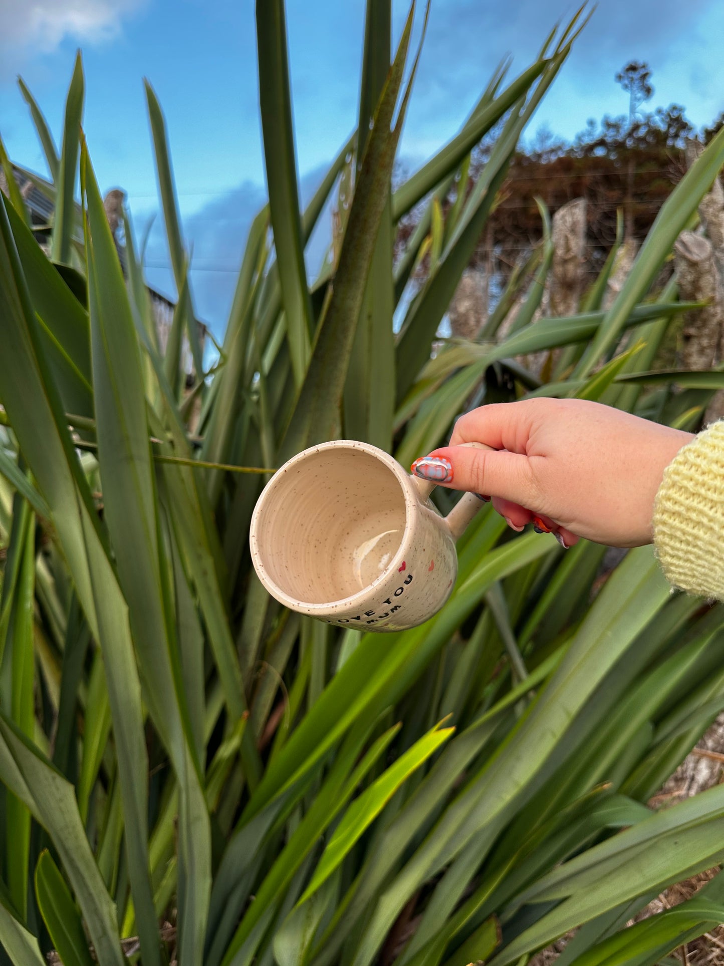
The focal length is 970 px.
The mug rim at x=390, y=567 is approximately 8 centimetres in width.
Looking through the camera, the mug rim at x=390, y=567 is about 43 centimetres away.
